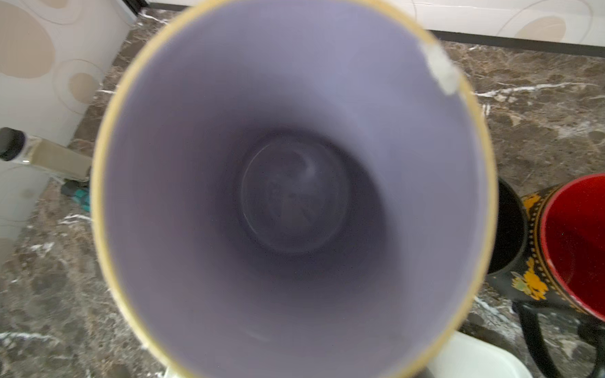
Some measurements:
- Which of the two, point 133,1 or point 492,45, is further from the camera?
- Point 133,1.
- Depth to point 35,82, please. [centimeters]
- 41.6 centimetres.
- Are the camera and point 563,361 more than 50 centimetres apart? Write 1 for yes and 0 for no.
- 0
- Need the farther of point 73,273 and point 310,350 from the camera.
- Point 73,273.
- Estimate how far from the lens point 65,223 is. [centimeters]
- 38.8 centimetres.
